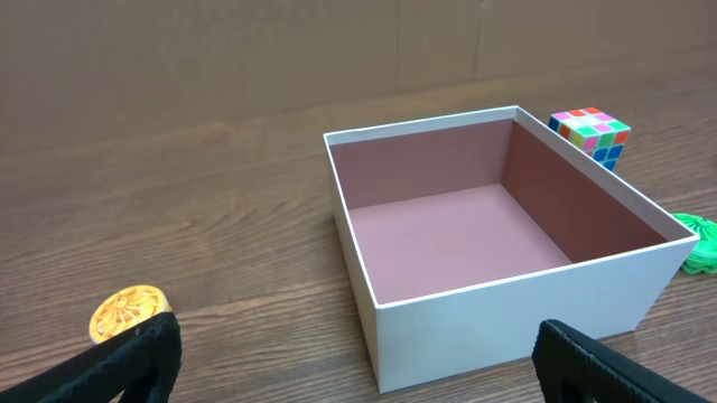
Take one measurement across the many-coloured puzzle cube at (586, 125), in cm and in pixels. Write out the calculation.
Physical size ≈ 6.9 cm
Edge pixels: (566, 111), (622, 150)
Size in the image = √((622 − 566)² + (150 − 111)²) = 68 px
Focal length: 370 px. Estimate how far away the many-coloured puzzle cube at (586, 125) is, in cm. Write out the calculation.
Depth = focal length × physical size / size in the image = 370 × 6.9 / 68 = 37.5 cm
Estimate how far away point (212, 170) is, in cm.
45.6
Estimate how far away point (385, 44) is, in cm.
56.4
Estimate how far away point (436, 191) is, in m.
0.383
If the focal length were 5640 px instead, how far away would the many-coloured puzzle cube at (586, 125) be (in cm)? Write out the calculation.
Depth = focal length × physical size / size in the image = 5640 × 6.9 / 68 = 572.3 cm
